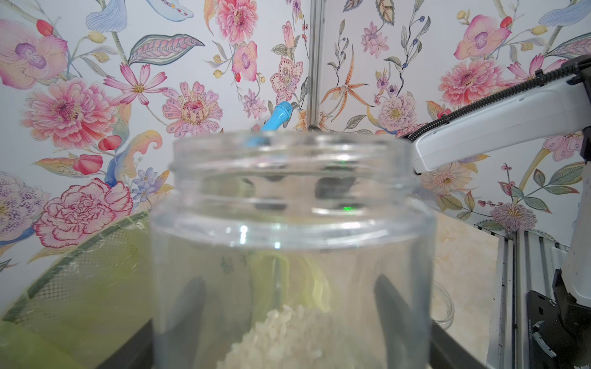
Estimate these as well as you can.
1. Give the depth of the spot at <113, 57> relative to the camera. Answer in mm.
about 384 millimetres
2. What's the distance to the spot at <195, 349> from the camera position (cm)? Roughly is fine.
about 9 centimetres
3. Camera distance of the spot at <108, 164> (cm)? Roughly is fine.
about 43 centimetres
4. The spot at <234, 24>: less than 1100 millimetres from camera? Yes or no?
yes
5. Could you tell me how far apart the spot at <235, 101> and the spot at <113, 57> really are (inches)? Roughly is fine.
about 11 inches
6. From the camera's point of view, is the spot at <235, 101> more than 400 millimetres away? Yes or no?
yes
